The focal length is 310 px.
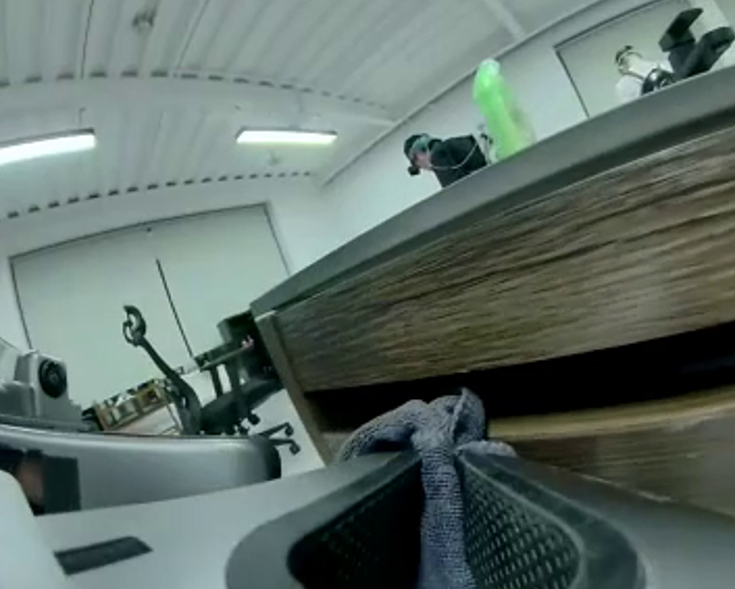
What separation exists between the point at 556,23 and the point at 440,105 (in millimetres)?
1649

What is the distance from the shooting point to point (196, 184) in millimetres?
3929

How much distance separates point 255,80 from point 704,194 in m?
3.31

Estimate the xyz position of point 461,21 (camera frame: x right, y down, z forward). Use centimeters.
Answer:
(75.2, -261.3, 234.5)

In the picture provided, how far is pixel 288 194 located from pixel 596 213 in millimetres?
5126

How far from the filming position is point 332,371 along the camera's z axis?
0.17 metres

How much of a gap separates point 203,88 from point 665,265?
311.5 cm

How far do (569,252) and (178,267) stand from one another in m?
4.43

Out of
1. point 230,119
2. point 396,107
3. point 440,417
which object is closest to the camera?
point 440,417

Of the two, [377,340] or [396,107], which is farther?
[396,107]

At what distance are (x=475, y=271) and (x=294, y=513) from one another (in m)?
0.09

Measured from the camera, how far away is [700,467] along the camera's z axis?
5.9cm

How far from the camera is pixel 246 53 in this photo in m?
2.17

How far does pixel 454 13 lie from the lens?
7.307 ft

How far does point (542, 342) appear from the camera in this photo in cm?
8.9

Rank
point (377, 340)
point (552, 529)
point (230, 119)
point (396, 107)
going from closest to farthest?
point (552, 529) → point (377, 340) → point (230, 119) → point (396, 107)

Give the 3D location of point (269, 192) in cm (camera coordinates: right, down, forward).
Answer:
(-147.5, -149.0, 460.3)

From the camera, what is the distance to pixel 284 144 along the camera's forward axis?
3838 mm

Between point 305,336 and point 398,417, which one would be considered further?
point 305,336

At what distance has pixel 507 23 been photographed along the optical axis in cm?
223.3

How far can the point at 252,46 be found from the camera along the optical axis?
2.13m

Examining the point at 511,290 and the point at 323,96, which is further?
the point at 323,96

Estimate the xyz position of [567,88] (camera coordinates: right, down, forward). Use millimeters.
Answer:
(1985, -2219, 2508)
